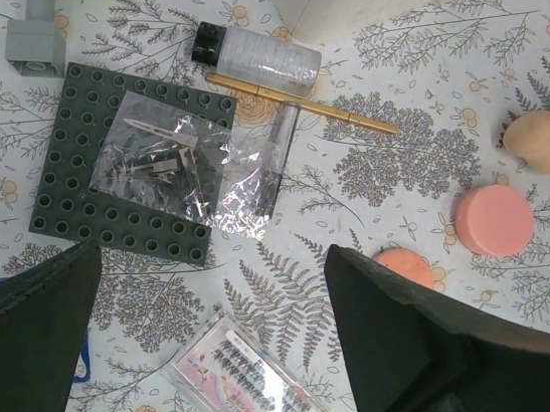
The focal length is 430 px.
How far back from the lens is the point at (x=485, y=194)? about 35.1 centimetres
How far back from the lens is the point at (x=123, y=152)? about 28.9 centimetres
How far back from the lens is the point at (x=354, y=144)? about 34.9 centimetres
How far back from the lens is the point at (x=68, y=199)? about 28.6 centimetres
